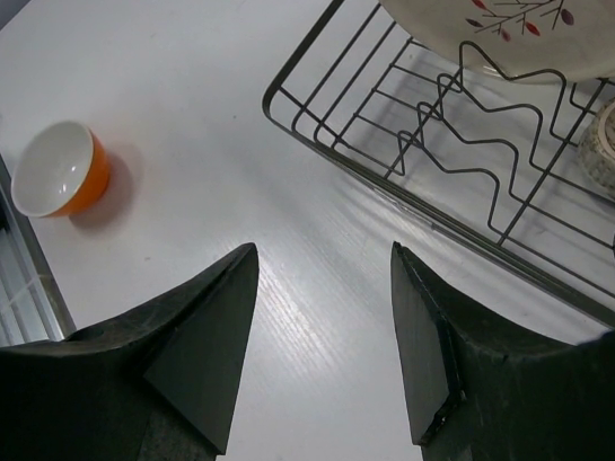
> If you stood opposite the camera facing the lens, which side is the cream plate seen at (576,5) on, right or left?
left
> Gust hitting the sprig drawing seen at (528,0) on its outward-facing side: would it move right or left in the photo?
left
